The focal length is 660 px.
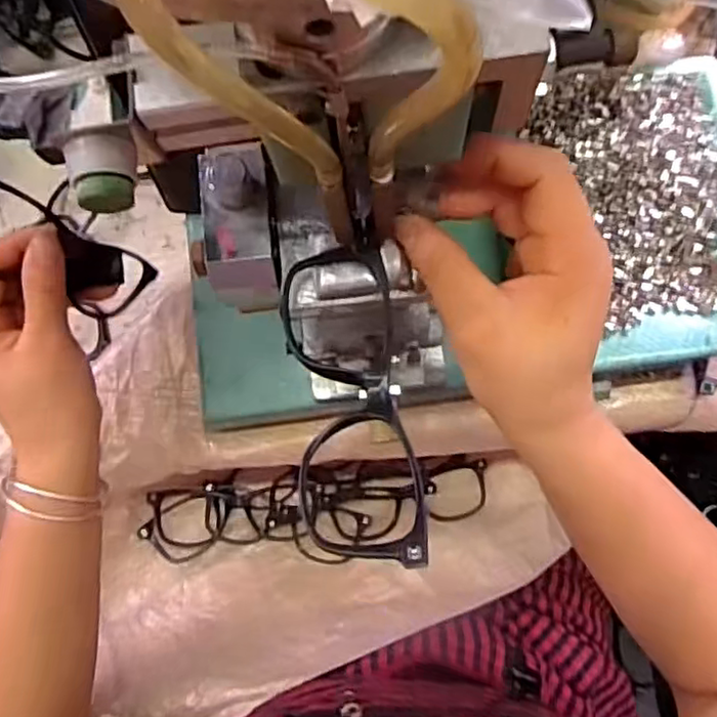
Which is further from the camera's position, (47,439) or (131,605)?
(131,605)

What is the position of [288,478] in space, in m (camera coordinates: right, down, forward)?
(-0.061, 0.105, 0.577)

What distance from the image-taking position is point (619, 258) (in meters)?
0.40

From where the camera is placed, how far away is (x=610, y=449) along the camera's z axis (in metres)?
0.30

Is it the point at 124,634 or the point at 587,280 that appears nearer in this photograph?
the point at 587,280

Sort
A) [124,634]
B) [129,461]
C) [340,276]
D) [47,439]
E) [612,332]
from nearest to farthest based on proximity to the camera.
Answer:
[340,276]
[47,439]
[612,332]
[129,461]
[124,634]

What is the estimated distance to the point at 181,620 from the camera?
525mm

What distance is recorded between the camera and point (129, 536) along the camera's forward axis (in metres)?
0.55

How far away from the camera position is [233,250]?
0.980ft

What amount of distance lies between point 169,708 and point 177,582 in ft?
0.38

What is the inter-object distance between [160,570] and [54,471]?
20.9 cm

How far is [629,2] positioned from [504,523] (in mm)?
380

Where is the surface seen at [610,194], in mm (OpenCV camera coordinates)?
(156, -101, 410)

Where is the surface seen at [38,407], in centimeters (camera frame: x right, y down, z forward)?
(-17.2, 2.6, 35.7)

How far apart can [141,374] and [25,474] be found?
121 millimetres

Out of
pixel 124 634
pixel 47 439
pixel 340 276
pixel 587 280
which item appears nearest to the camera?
pixel 587 280

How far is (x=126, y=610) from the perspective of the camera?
1.757 ft

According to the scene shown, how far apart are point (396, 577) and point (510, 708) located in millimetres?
201

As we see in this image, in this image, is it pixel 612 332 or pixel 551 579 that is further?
pixel 551 579

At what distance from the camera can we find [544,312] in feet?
0.86

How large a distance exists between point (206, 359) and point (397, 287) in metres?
0.19

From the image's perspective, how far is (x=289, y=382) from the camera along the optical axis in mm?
428

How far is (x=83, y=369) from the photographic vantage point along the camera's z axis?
1.212 ft
